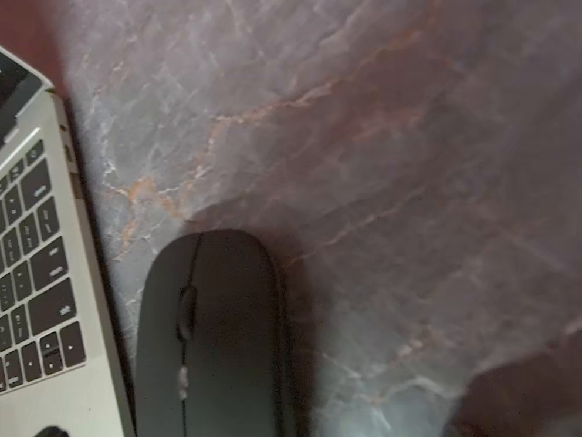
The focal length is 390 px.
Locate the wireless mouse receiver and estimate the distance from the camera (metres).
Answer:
[77, 185], 0.170 metres

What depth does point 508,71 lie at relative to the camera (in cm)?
9.8

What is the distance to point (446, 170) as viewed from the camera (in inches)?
4.10

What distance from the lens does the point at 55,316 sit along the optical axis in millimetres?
173

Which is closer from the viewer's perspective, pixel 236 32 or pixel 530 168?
pixel 530 168

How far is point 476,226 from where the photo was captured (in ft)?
0.33

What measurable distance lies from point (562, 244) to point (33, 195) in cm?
20.7

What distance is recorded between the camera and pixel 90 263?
6.35 inches

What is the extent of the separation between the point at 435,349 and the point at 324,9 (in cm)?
9.4

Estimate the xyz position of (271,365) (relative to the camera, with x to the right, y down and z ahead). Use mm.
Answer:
(-6, 37, 107)

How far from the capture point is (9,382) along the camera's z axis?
0.641 ft

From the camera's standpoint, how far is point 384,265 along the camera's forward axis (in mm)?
111

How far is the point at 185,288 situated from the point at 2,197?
149 millimetres

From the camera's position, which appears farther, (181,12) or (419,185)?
(181,12)

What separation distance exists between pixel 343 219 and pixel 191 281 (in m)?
0.05

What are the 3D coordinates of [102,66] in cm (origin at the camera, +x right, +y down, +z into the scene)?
(-8.4, -6.3, 16.9)

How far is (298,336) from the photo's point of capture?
12.3 centimetres
